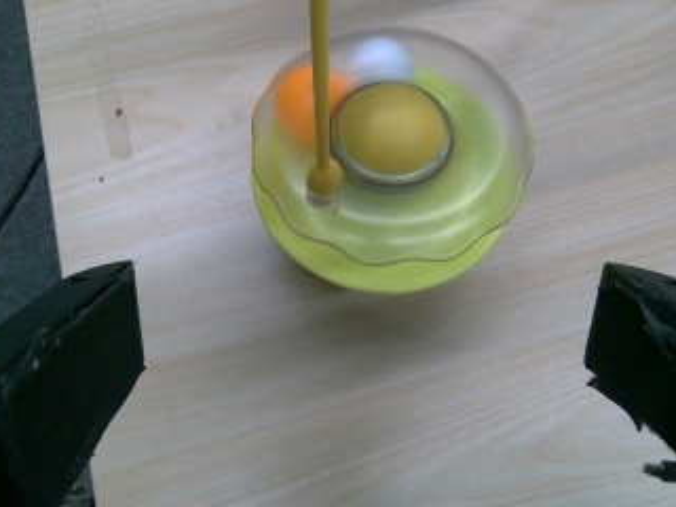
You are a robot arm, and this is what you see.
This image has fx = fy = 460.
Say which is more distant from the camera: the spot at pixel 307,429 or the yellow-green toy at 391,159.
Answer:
the spot at pixel 307,429
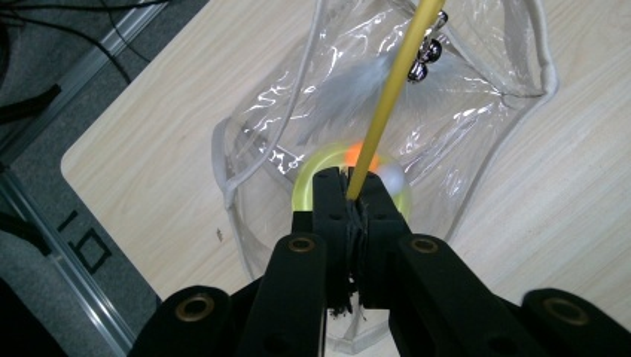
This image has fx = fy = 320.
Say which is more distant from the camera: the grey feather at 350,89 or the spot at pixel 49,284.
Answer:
the spot at pixel 49,284
